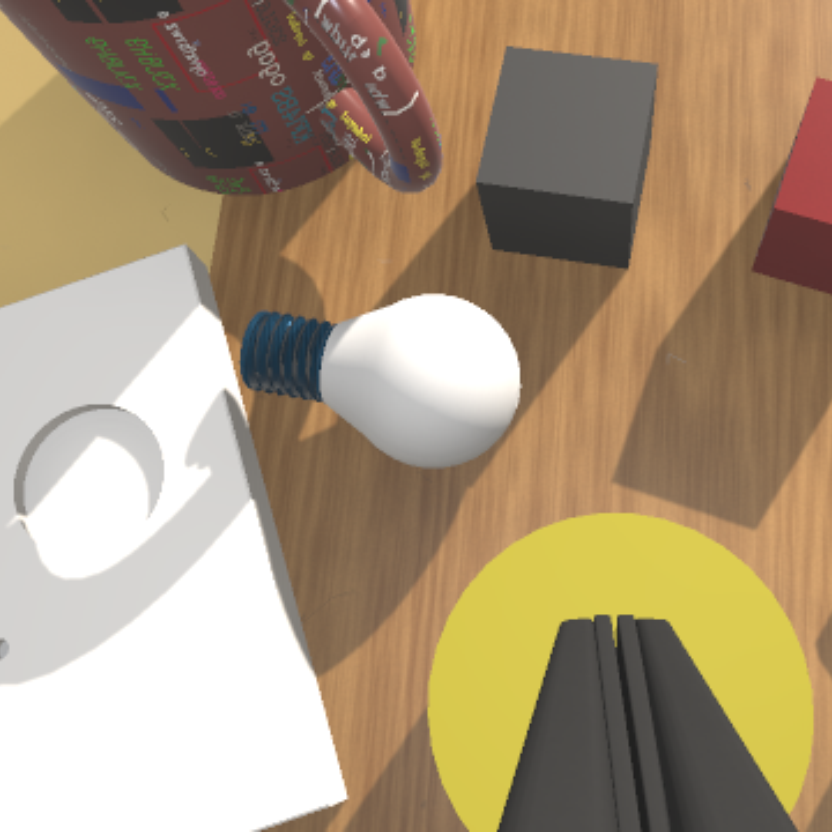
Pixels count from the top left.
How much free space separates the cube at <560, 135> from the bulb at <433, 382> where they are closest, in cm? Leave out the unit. 2.0
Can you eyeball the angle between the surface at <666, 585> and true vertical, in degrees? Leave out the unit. 90
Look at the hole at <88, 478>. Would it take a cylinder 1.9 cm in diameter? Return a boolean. true
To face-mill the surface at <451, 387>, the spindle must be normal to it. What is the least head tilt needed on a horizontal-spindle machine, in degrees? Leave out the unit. 61
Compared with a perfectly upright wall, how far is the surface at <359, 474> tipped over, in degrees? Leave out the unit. 90
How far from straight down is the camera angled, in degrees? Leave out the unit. 19
